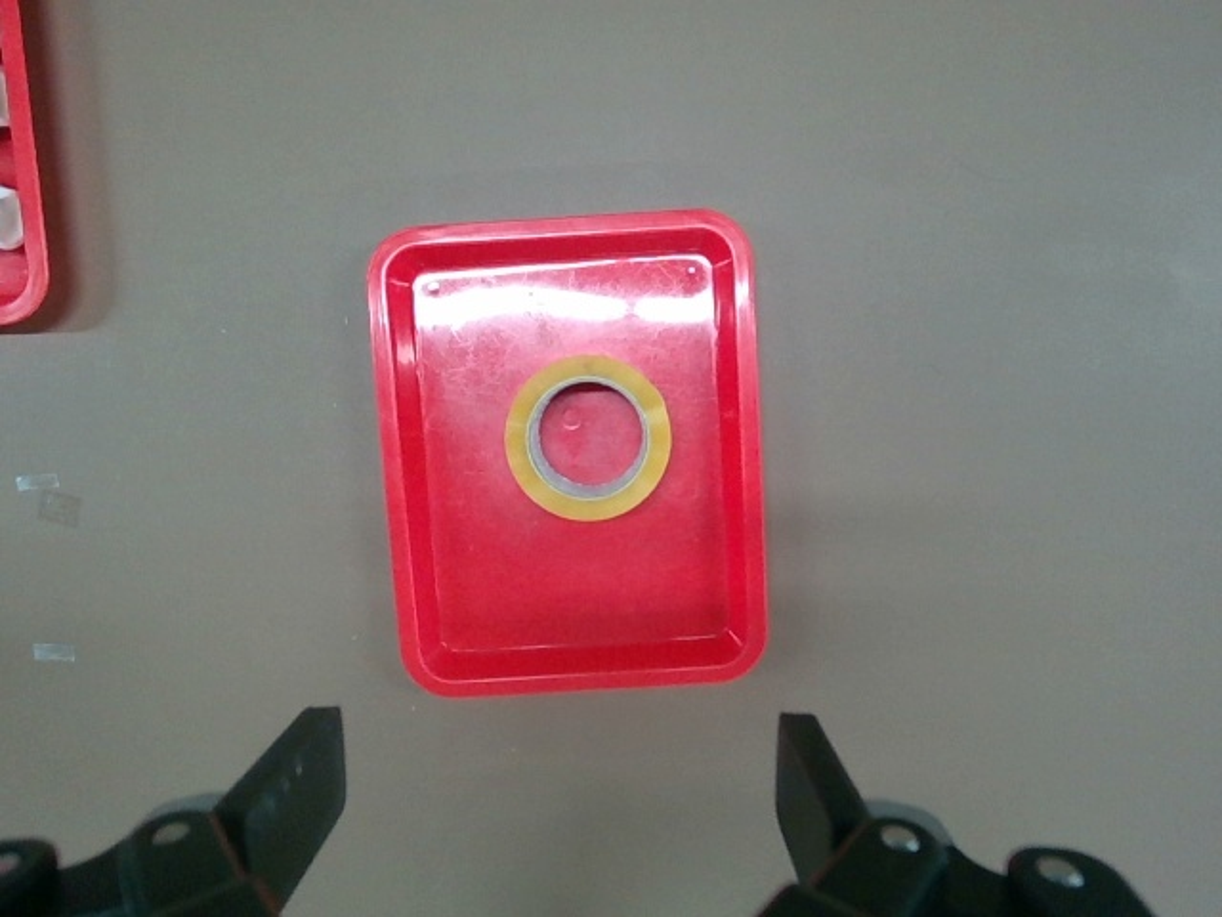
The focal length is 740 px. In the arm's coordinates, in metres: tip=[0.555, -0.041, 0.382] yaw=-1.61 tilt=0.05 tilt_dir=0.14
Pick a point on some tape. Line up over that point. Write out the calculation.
Tape: pixel (575, 501)
Spot straight below the gripper: (599, 515)
Error right in the image ≈ -0.016 m
Error up in the image ≈ 0.009 m
Image right, in the arm's axes = (cos(yaw), sin(yaw)) = (cos(-1.61), sin(-1.61)) = (-0.039, -0.999)
Image up, in the arm's axes = (-sin(yaw), cos(yaw)) = (0.999, -0.039)
Move = error right × image right + error up × image up = -0.016 × (-0.039, -0.999) + 0.009 × (0.999, -0.039) = (0.010, 0.016) m
Goal = tip + move = (0.555, -0.041) + (0.010, 0.016) = (0.565, -0.025) m
Length of the move = √(0.010² + 0.016²) = 0.019 m
Lined up before moving (within 0.02 m)? 0.019 < 0.02, so yes
